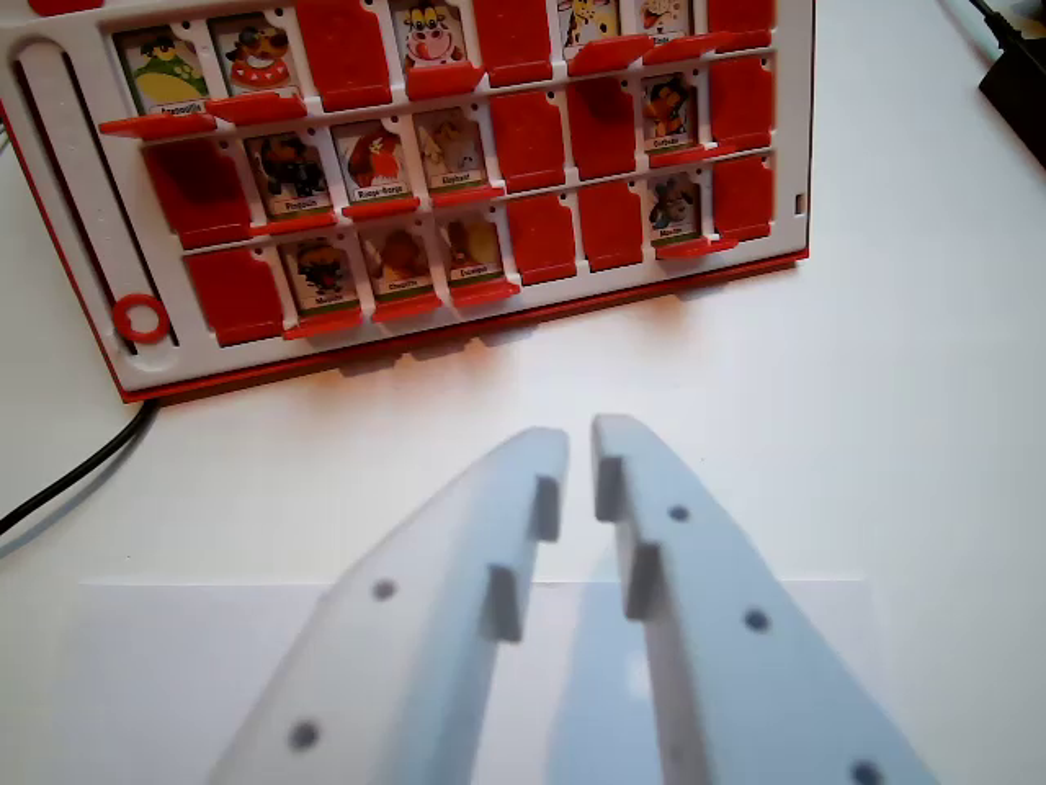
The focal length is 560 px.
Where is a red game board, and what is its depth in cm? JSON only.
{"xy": [541, 229], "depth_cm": 24.2}
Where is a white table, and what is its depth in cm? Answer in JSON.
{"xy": [881, 327], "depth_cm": 26.3}
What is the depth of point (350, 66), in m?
0.209
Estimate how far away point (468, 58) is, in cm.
21.5
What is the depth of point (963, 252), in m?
0.283
